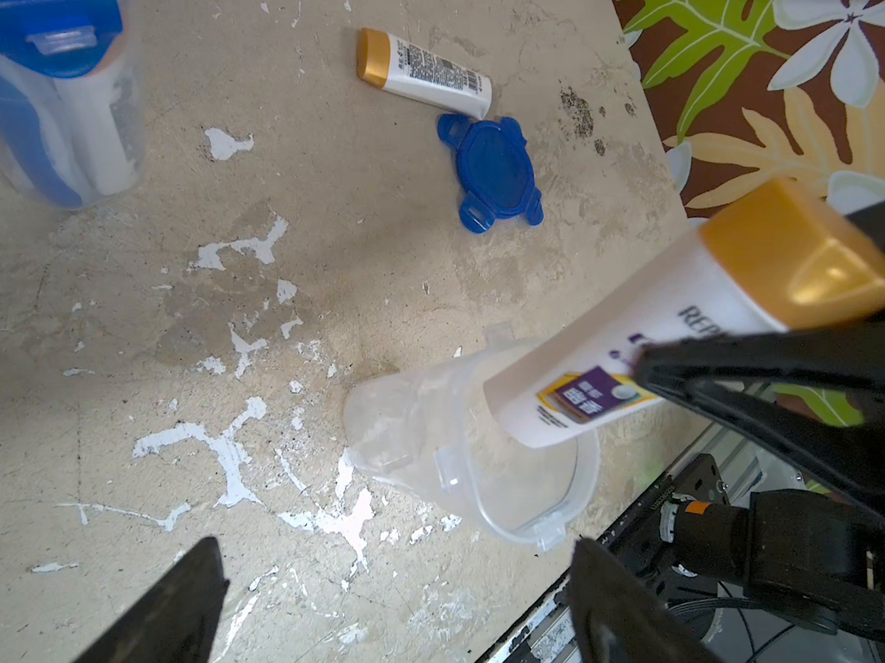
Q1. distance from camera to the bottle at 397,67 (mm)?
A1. 321 mm

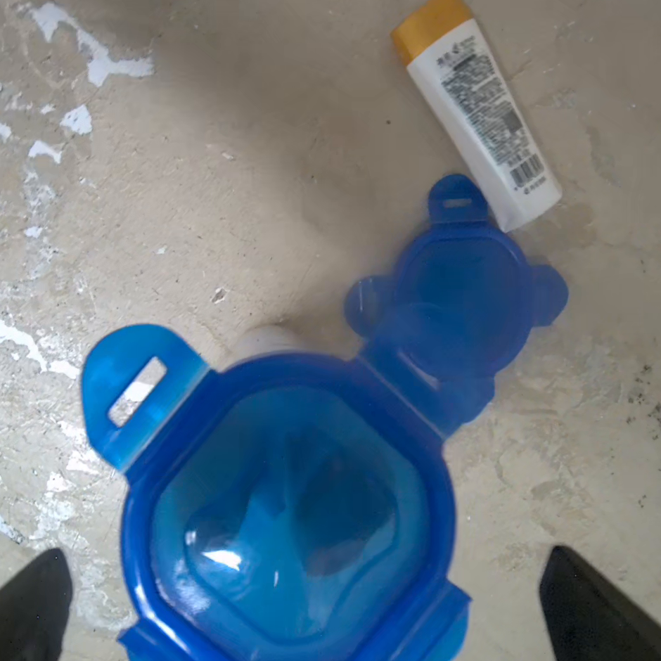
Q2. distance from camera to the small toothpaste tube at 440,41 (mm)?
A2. 242 mm

